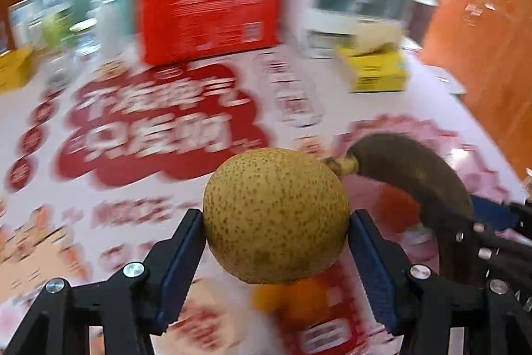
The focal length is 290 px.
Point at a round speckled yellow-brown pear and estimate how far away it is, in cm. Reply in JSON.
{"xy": [275, 209], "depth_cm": 9.3}
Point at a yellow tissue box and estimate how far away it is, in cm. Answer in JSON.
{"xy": [379, 71], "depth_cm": 48.7}
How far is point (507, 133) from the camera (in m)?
1.38
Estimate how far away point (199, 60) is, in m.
0.53
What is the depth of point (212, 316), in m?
0.23
